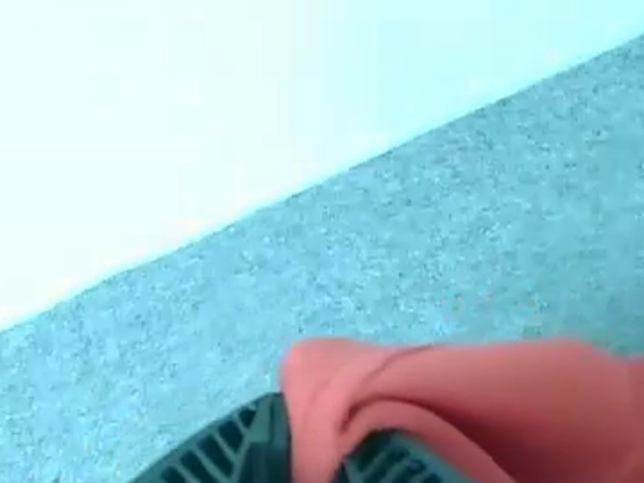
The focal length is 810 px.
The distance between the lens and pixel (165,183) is 509 millimetres.
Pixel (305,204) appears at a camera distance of 535 millimetres.
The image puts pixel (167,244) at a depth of 545 millimetres.
